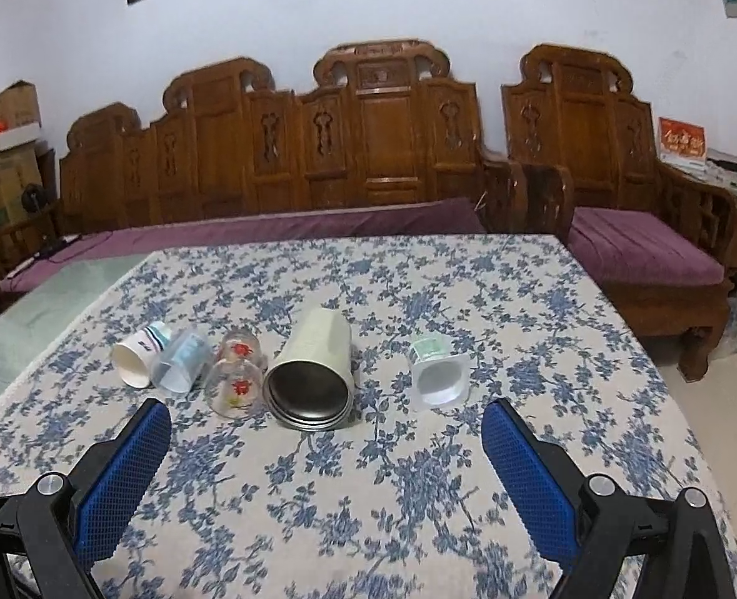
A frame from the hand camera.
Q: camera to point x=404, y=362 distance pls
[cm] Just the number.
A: 47.3
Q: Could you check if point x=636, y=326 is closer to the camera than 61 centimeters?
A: No
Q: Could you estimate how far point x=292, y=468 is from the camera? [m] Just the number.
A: 0.343
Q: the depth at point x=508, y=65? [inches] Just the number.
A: 48.6
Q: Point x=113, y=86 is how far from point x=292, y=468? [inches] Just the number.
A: 77.9
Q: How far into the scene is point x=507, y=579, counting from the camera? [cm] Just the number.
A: 22.8
